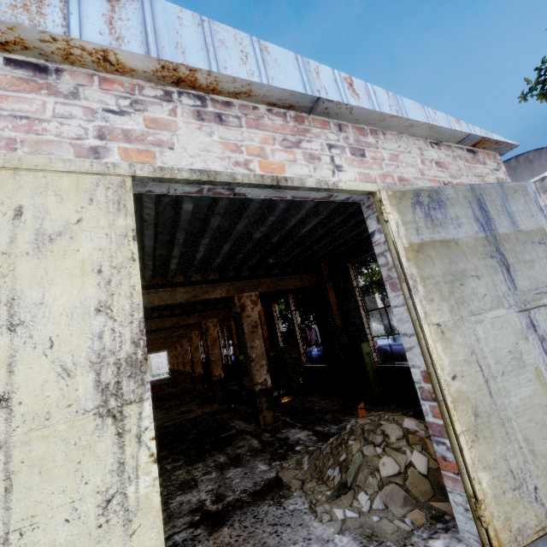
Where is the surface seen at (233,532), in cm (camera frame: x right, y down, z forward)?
(-53, 347, 366)

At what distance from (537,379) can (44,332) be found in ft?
15.7

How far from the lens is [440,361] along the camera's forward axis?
2.92 metres

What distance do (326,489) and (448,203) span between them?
14.8 feet

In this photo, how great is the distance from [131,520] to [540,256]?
5.22 m

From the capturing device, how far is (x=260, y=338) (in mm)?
8523

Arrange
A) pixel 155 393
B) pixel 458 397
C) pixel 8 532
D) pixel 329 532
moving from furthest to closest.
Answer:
1. pixel 155 393
2. pixel 329 532
3. pixel 458 397
4. pixel 8 532

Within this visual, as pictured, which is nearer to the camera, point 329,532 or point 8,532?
point 8,532

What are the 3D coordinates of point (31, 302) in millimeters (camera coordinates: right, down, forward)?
(-1537, 182, 1735)

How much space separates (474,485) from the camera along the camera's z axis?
2637 mm

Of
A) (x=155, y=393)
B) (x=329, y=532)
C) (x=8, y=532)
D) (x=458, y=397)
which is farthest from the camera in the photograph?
(x=155, y=393)

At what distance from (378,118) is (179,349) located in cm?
3019

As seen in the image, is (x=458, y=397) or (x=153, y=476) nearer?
(x=153, y=476)

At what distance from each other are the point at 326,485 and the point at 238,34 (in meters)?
6.13

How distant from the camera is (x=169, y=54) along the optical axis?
2449mm

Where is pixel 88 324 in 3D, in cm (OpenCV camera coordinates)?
(-123, 34, 182)

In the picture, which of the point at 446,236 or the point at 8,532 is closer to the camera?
the point at 8,532

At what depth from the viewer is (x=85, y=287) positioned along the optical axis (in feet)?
6.16

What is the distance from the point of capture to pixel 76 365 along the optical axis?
5.69 ft

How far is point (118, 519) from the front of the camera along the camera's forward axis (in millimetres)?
1603

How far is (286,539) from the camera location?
3.34 m

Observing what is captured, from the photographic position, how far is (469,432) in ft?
9.10

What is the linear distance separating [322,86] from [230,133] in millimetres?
1347
